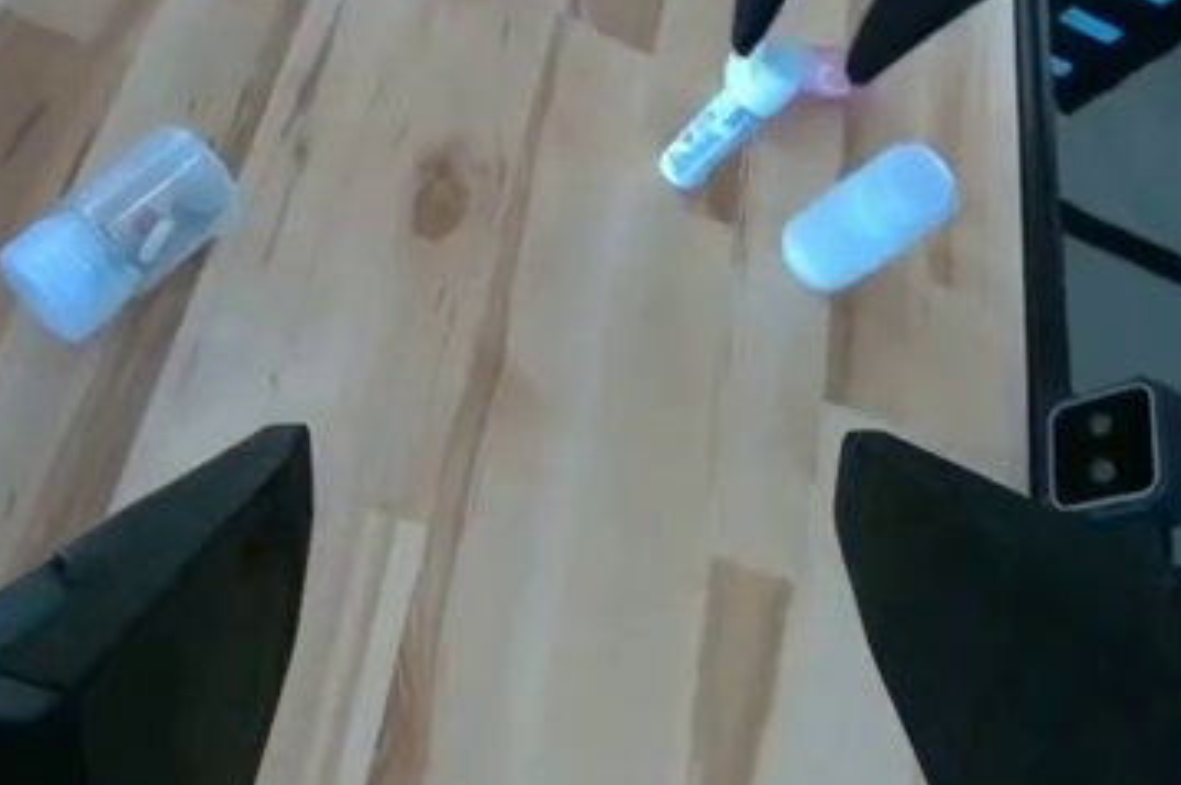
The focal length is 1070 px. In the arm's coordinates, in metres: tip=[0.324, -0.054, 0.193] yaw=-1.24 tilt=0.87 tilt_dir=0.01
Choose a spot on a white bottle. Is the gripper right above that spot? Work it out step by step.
White bottle: pixel (766, 74)
Going straight down, the gripper lands at: (265, 693)
Offset right in the picture ≈ 0.134 m
Offset up in the picture ≈ 0.190 m
Picture right, in the arm's axes = (cos(yaw), sin(yaw)) = (cos(-1.24), sin(-1.24)) = (0.325, -0.946)
Picture up, in the arm's axes = (-sin(yaw), cos(yaw)) = (0.946, 0.325)
Move = offset right × picture right + offset up × picture up = 0.134 × (0.325, -0.946) + 0.190 × (0.946, 0.325) = (0.223, -0.065) m
Target = tip + move = (0.324, -0.054) + (0.223, -0.065) = (0.547, -0.119) m
Distance to move = √(0.223² + (-0.065)²) = 0.232 m
Lined up (within 0.02 m)? 0.232 ≥ 0.02, so no
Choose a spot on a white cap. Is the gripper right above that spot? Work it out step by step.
White cap: pixel (882, 209)
Going straight down, the gripper lands at: (265, 693)
Offset right in the picture ≈ 0.187 m
Offset up in the picture ≈ 0.159 m
Picture right, in the arm's axes = (cos(yaw), sin(yaw)) = (cos(-1.24), sin(-1.24)) = (0.325, -0.946)
Picture up, in the arm's axes = (-sin(yaw), cos(yaw)) = (0.946, 0.325)
Move = offset right × picture right + offset up × picture up = 0.187 × (0.325, -0.946) + 0.159 × (0.946, 0.325) = (0.211, -0.125) m
Target = tip + move = (0.324, -0.054) + (0.211, -0.125) = (0.535, -0.179) m
Distance to move = √(0.211² + (-0.125)²) = 0.245 m
Lined up (within 0.02 m)? 0.245 ≥ 0.02, so no
